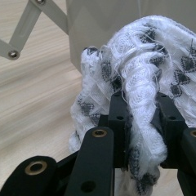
Between pixel column 28, row 96 and pixel column 10, row 7, the object deeper in the scene is pixel column 10, row 7.
Looking at pixel column 172, row 60 and pixel column 23, row 85, the one further back is pixel column 23, row 85.
Of pixel column 26, row 64 and pixel column 26, row 120, the one in front from the camera's view is pixel column 26, row 120.
